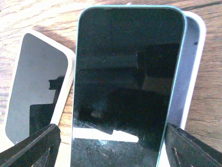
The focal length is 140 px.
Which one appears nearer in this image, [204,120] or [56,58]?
[204,120]

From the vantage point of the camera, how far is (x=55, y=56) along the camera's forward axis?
0.421 ft

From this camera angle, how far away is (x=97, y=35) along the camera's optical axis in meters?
0.094

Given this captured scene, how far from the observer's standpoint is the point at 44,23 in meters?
0.145

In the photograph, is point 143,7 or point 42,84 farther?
point 42,84

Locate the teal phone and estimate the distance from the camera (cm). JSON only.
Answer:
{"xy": [128, 69], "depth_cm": 9.1}

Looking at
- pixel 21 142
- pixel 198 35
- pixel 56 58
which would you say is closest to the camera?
pixel 21 142

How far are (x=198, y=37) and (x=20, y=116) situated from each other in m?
0.198

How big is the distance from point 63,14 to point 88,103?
9.3 centimetres

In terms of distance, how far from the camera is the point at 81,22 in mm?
95

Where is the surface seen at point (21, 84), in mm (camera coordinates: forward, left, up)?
(155, 102, -1)

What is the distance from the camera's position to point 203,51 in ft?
0.292

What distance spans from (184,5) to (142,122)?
0.084 metres

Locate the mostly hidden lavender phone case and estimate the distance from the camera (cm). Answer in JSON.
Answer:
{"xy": [190, 62], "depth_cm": 9.0}

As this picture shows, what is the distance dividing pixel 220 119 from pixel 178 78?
3.9 centimetres

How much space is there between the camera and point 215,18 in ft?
0.276

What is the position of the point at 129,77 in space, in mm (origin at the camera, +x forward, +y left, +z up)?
(92, -13, 4)

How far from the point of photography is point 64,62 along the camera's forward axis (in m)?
0.124

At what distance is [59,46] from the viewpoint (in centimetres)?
12.5
